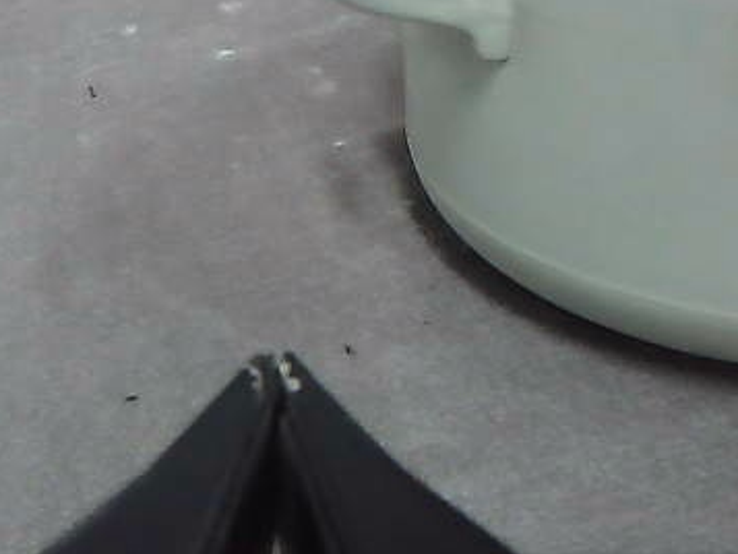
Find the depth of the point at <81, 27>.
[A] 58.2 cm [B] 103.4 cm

[A] 58.2 cm

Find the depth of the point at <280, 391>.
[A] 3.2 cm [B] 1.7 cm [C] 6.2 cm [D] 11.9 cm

[D] 11.9 cm

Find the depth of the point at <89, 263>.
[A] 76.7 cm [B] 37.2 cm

[B] 37.2 cm

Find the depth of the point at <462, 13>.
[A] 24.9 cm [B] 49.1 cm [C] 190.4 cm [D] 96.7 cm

[A] 24.9 cm

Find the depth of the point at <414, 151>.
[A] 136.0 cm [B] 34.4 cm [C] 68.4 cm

[B] 34.4 cm

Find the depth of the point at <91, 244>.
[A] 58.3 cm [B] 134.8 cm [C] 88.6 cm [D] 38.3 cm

[D] 38.3 cm

